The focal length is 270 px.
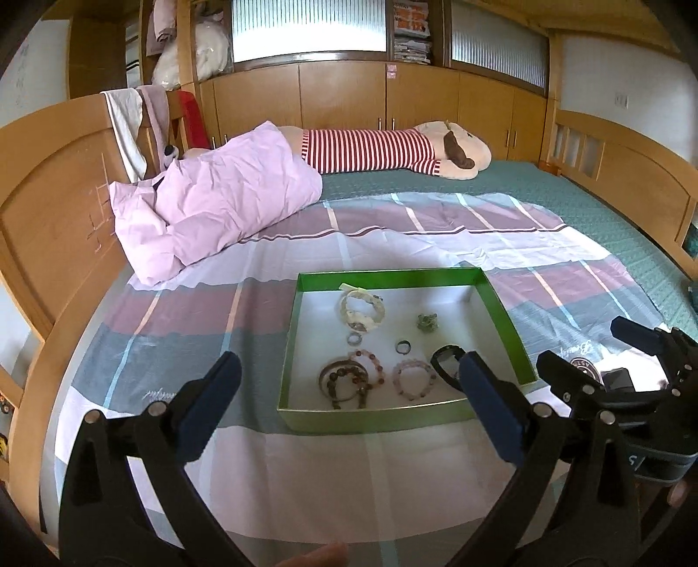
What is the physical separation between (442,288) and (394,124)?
3.343 ft

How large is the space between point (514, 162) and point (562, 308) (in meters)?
1.25

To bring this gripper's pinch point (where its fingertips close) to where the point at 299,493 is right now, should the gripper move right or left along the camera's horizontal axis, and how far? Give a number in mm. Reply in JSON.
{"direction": "left", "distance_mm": 51}

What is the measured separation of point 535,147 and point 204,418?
1.88 metres

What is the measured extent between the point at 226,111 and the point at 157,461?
4.194 feet

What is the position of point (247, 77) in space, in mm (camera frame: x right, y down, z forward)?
(-433, -857, 855)

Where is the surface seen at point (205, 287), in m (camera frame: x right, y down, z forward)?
(-0.275, 0.020, 0.463)

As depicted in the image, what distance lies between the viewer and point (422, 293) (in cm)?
40.0

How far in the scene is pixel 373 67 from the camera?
92.1cm

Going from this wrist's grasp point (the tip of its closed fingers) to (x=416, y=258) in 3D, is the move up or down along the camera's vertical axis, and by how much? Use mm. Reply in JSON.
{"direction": "up", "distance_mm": 72}

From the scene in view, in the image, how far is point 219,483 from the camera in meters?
0.21

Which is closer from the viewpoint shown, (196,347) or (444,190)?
(196,347)

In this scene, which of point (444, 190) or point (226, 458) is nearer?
point (226, 458)

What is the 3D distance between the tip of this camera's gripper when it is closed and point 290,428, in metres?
0.21

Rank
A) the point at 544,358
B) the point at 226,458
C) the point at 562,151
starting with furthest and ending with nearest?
1. the point at 562,151
2. the point at 226,458
3. the point at 544,358

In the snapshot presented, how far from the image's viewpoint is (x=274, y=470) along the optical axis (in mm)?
229

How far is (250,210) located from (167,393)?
41.9 centimetres

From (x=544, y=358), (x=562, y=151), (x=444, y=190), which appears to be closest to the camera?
(x=544, y=358)

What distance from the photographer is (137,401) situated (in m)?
0.27

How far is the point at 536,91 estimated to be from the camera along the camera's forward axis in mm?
1032

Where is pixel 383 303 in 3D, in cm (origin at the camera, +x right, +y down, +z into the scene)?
(5.2, 3.9, 40.3)

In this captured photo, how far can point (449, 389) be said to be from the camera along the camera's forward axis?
0.987 feet

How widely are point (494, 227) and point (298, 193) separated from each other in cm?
52.0

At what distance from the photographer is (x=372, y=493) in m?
0.21

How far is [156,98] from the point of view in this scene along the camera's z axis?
526mm

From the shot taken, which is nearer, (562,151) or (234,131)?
(234,131)

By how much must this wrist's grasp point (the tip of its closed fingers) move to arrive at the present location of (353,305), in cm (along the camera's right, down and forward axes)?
(0.7, 0.6, 25.4)
